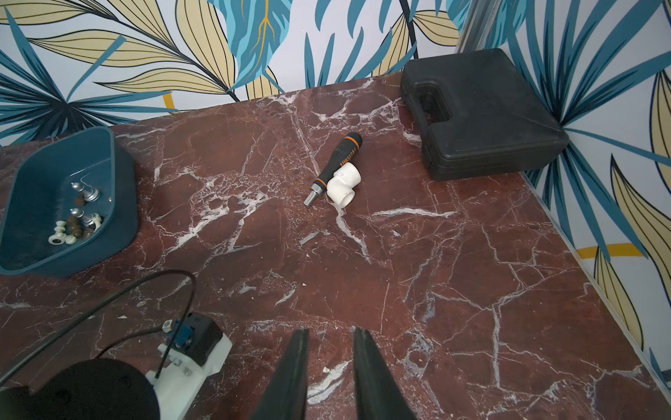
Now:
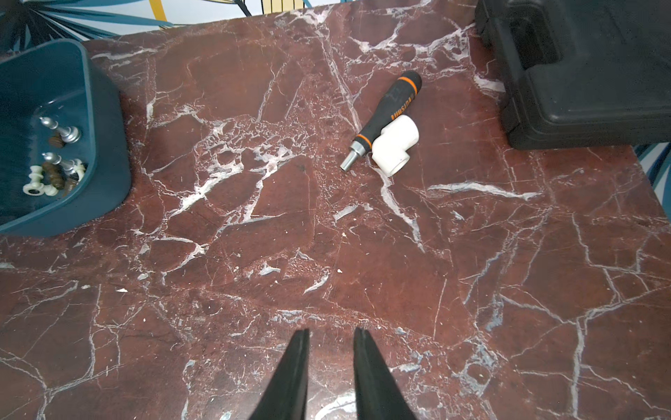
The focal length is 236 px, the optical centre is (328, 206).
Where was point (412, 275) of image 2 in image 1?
[362, 283]
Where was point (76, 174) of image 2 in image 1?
[93, 224]
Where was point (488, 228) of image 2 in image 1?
[419, 240]
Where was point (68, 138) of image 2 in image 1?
[90, 197]
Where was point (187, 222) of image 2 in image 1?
[181, 256]
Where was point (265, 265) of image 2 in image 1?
[244, 285]
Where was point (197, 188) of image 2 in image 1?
[191, 229]
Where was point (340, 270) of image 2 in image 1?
[304, 284]
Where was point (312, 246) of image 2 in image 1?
[282, 266]
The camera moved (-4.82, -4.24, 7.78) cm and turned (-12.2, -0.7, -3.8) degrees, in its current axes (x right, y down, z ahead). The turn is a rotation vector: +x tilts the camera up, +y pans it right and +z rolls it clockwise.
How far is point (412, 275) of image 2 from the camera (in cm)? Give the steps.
Match in image 1: (362, 283)
Lens distortion: small
With the camera's turn undone = (362, 283) rotated by (12.2, 0.7, 3.8) degrees = (360, 232)
Shift in x = 360 - 412 = -52 px
Pixels from centre = 360 - 328 = 32 px
Depth = (focal length * move right - pixels from centre * move ahead) / shift = (236 * (-4.82) - 32 * 7.78) / (-52) = (-1137.52 - 248.96) / (-52) = -1386.48 / (-52) = 26.7 cm
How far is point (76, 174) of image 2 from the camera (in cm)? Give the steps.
Match in image 1: (93, 224)
Lens distortion: small
With the camera's turn undone = (93, 224) rotated by (12.2, 0.7, 3.8) degrees = (97, 158)
Shift in x = 97 - 76 = 21 px
Pixels from centre = 97 - 328 = -231 px
Depth = (focal length * move right - pixels from centre * move ahead) / shift = (236 * (-4.82) - (-231) * 7.78) / 21 = (-1137.52 - (-1797.18)) / 21 = 659.66 / 21 = 31.4 cm
